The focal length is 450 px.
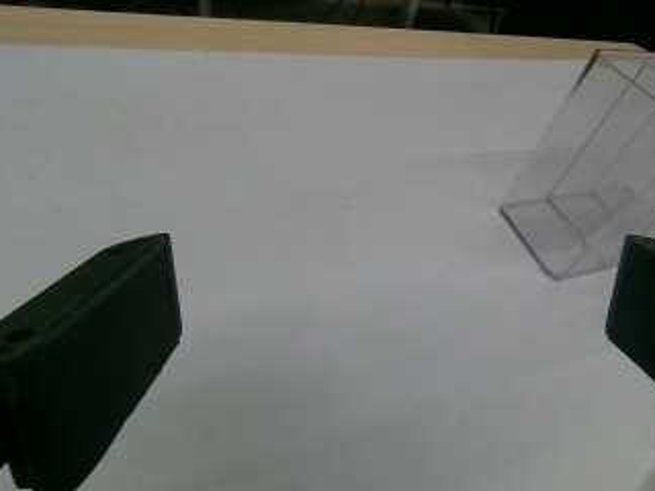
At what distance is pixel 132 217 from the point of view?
0.707ft

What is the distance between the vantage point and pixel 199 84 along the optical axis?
292mm

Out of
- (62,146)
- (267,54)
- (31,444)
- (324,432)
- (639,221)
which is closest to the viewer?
(31,444)

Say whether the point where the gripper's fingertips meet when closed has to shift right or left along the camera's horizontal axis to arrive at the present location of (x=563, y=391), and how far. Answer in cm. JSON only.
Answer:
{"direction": "right", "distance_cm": 8.8}

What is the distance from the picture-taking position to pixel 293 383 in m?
0.176

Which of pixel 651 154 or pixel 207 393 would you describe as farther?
pixel 651 154

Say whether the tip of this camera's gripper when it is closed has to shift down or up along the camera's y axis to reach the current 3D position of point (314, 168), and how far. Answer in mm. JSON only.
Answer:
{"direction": "up", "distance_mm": 52}

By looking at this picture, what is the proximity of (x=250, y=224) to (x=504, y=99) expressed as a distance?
254mm

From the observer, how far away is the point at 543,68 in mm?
415

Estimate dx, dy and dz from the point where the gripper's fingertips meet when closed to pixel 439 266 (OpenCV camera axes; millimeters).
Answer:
(39, 4, 115)

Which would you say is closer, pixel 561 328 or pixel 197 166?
pixel 561 328

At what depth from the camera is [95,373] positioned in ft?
0.223

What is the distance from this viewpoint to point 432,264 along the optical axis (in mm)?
227

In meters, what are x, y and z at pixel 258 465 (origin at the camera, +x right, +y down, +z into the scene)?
(-0.023, 0.076, 0.155)

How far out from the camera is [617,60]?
208 mm

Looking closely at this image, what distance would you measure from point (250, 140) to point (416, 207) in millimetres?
105

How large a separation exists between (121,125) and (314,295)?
0.488ft

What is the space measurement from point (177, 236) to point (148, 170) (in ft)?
0.155

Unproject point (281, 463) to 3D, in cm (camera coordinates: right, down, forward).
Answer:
(-1.6, 7.6, 15.6)

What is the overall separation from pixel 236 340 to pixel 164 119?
149mm

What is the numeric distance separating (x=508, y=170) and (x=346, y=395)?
199 mm

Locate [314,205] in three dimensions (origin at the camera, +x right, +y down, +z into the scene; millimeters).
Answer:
(-7, -21, 240)

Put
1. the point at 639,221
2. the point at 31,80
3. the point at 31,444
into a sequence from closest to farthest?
the point at 31,444
the point at 639,221
the point at 31,80

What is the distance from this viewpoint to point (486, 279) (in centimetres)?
22.7

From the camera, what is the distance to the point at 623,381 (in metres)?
0.200

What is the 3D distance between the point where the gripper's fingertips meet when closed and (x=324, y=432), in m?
0.084

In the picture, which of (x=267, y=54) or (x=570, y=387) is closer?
(x=570, y=387)
